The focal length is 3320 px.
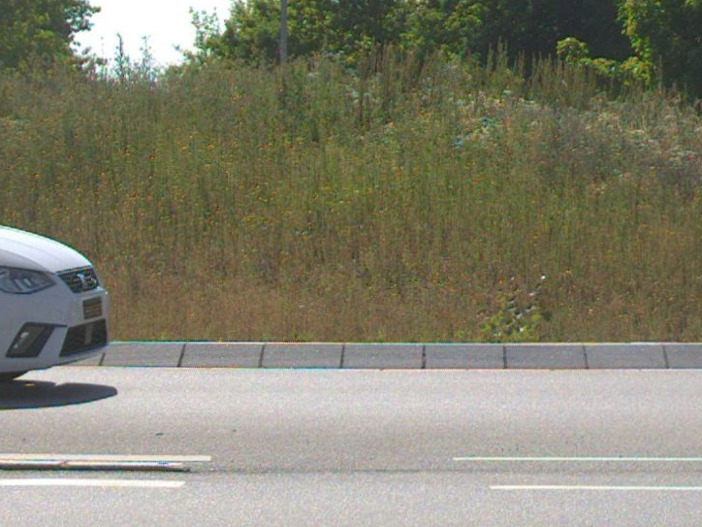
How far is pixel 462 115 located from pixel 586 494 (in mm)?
18422

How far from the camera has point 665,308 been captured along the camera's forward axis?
86.1ft

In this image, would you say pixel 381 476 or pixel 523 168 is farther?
pixel 523 168

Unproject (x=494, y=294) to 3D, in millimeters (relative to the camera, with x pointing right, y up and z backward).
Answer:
(1139, -248, -26348)

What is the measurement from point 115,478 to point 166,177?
17038 mm

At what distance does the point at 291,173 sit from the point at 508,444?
14.6 metres

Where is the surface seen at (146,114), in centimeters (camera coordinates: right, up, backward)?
(-200, 145, -3258)

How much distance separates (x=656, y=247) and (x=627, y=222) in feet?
1.66

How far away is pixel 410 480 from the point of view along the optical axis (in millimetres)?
13946

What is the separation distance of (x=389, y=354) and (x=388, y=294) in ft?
17.3

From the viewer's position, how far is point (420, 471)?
1456cm

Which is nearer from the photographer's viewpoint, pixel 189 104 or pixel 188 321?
pixel 188 321

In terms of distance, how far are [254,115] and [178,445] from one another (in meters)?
18.0

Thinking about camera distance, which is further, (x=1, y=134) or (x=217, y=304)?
(x=1, y=134)

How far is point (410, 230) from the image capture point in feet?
91.6

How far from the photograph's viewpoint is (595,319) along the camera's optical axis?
25.4 meters

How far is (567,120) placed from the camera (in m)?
30.7

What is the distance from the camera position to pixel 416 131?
105ft

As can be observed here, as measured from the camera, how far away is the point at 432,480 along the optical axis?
14.0m

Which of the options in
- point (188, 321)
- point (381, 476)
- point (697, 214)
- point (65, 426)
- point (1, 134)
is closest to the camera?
point (381, 476)

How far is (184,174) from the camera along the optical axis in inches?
1213

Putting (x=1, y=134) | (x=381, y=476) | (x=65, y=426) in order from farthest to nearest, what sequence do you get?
(x=1, y=134) → (x=65, y=426) → (x=381, y=476)

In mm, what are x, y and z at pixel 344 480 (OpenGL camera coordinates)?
(-27, -903, -13990)
